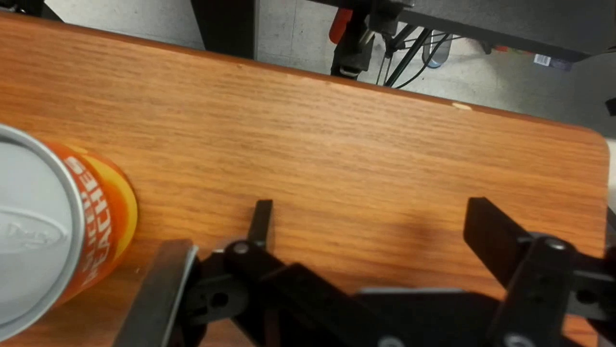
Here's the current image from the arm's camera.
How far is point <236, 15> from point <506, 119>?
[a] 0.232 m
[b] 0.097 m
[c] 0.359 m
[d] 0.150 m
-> [c] 0.359 m
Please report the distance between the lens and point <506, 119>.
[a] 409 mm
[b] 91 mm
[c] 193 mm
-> [c] 193 mm
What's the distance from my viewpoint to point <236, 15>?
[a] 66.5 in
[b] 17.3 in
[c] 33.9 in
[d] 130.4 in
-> [b] 17.3 in
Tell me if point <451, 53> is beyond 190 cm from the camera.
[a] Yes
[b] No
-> [b] No
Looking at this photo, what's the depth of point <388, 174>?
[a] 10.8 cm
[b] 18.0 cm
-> [b] 18.0 cm
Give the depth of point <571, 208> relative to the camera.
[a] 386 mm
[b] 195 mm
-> [b] 195 mm
